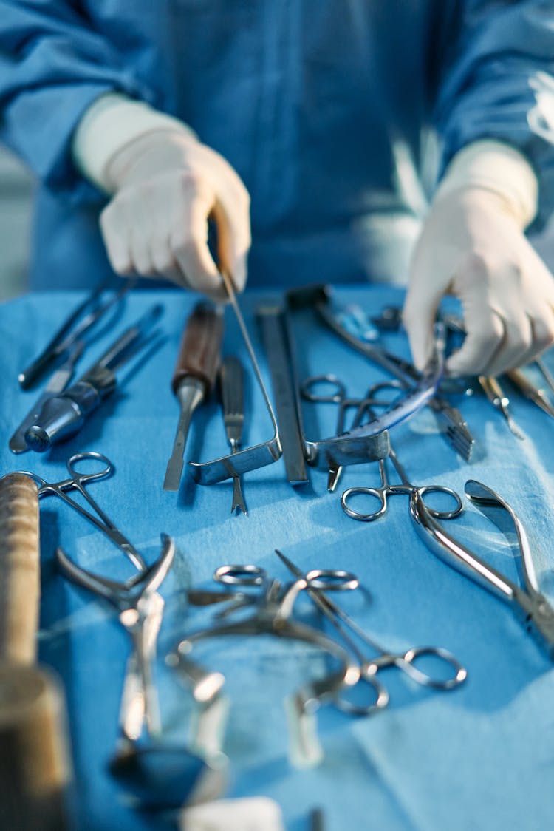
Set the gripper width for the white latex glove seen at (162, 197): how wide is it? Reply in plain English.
Somewhere near 11.6cm.
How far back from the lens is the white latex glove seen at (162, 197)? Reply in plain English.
The white latex glove seen at (162, 197) sits about 82.6cm away.
